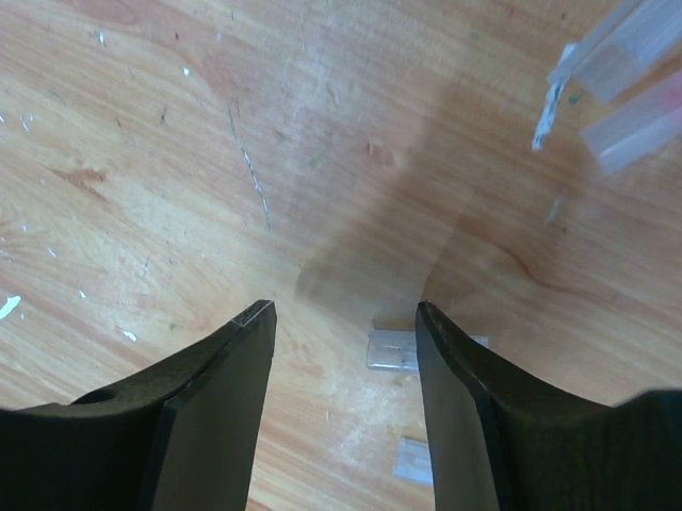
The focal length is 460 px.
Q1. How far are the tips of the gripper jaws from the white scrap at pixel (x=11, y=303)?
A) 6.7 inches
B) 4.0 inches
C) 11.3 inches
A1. A

